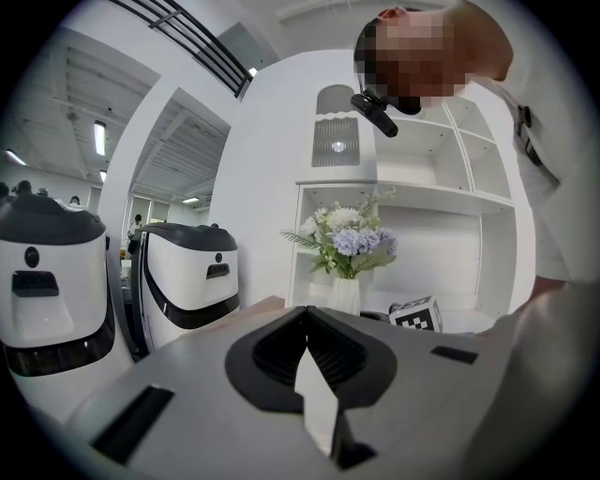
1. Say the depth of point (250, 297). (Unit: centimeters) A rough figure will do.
The range from the camera to point (250, 297) is 94 centimeters.
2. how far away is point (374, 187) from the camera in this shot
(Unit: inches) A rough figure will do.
From the viewpoint of this photo, point (374, 187) is 17 inches away.
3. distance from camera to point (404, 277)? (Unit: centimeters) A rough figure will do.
Point (404, 277) lies at roughly 60 centimeters from the camera.
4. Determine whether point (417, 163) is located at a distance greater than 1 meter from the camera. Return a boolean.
False
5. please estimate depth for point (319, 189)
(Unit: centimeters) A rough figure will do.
The estimated depth of point (319, 189) from the camera is 53 centimeters.
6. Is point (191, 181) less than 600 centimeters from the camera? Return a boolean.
True
